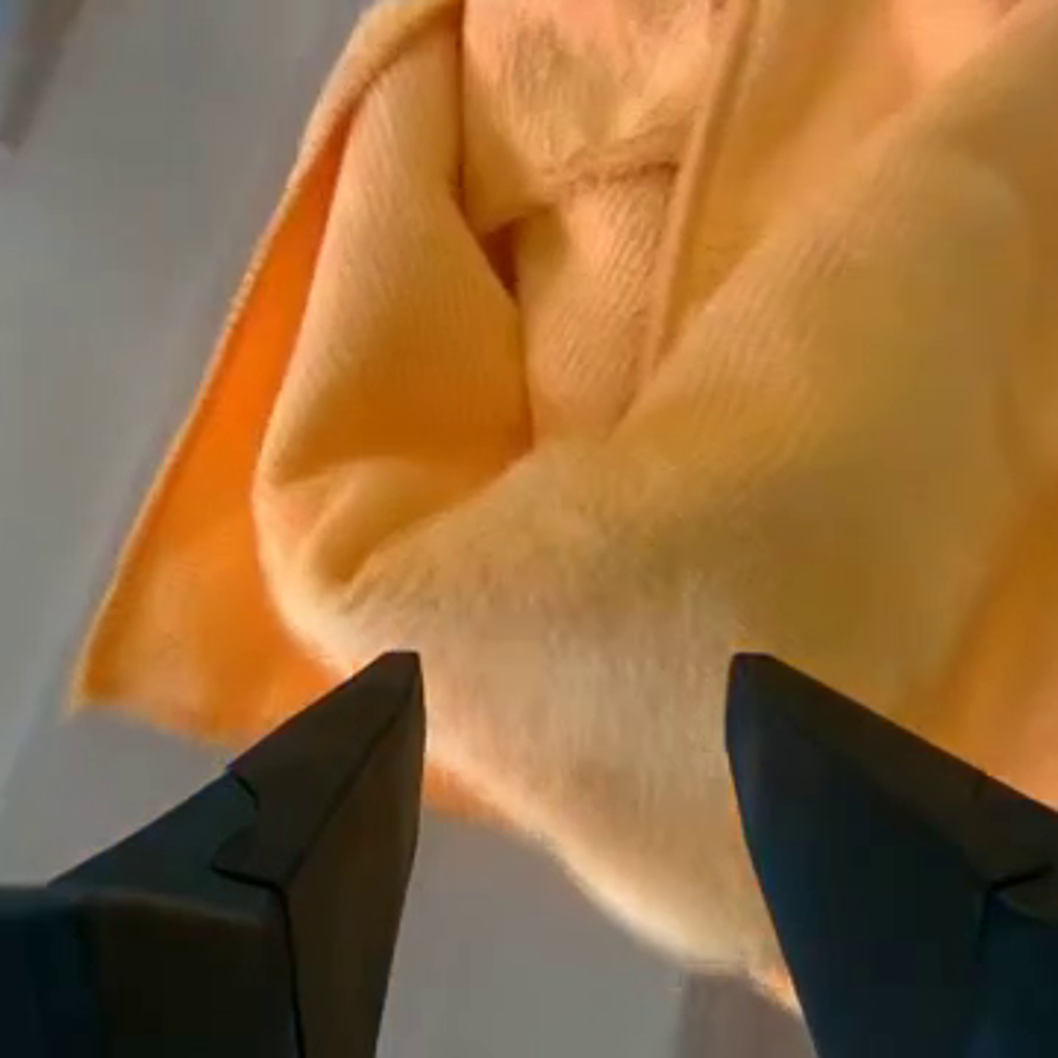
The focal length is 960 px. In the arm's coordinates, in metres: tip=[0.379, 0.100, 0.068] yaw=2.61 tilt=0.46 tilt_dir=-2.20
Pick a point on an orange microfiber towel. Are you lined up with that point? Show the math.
Orange microfiber towel: at (830, 333)
Going straight down, the gripper lands at: (570, 694)
Gap right in the picture ≈ 0.039 m
Gap up in the picture ≈ 0.051 m
Picture right, in the arm's axes = (cos(yaw), sin(yaw)) = (cos(2.61), sin(2.61)) = (-0.862, 0.507)
Picture up, in the arm's axes = (-sin(yaw), cos(yaw)) = (-0.507, -0.862)
Move = gap right × picture right + gap up × picture up = 0.039 × (-0.862, 0.507) + 0.051 × (-0.507, -0.862) = (-0.059, -0.024) m
Target = tip + move = (0.379, 0.100) + (-0.059, -0.024) = (0.320, 0.076) m
Length of the move = √((-0.059)² + (-0.024)²) = 0.064 m
Lined up (within 0.02 m)? 0.064 ≥ 0.02, so no
